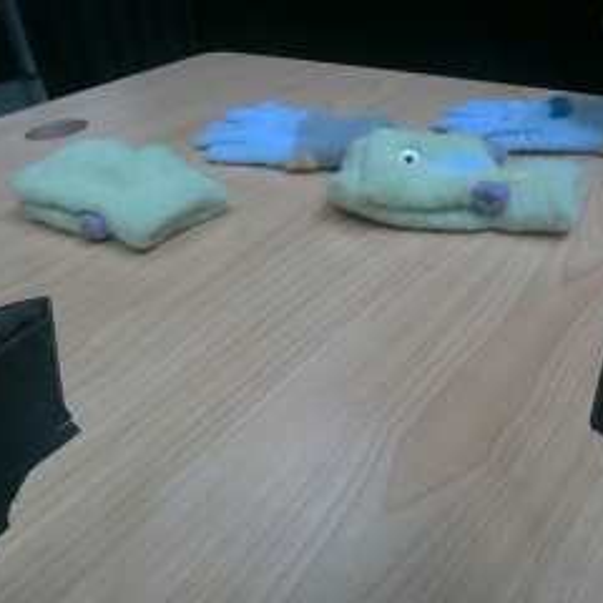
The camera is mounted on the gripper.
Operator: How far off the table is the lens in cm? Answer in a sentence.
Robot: The camera is 13.1 centimetres above the table.
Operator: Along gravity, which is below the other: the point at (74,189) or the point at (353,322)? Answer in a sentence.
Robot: The one that's lower is the point at (353,322).
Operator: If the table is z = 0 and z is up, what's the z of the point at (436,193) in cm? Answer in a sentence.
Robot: Measured up from the table, the point at (436,193) is at 1.9 centimetres.
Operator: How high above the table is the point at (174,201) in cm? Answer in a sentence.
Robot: Relative to the table, the height of the point at (174,201) is 1.6 centimetres.
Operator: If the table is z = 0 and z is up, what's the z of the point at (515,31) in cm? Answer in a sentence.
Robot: The point at (515,31) is 2.5 centimetres above the table.
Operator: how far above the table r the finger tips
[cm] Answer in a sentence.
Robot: To bring its tips level with the table, the hand must descend 5.7 centimetres.
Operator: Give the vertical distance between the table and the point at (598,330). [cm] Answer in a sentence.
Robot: Measured up from the table, the point at (598,330) is at 0.0 centimetres.
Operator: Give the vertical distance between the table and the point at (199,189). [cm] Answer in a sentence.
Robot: Measured up from the table, the point at (199,189) is at 1.6 centimetres.
